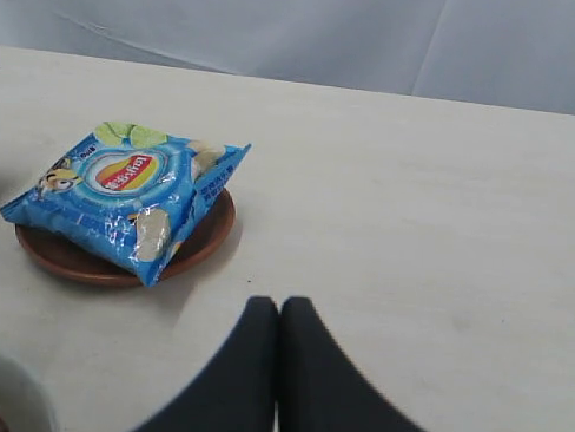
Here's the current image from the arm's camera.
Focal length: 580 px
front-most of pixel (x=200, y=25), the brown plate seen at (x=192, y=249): brown plate seen at (x=192, y=249)
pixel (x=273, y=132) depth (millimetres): 595
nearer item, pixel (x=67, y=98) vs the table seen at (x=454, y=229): table seen at (x=454, y=229)
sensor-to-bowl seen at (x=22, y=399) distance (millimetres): 268
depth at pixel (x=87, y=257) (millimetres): 394
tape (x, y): Not in view.
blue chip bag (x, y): (x=129, y=200)
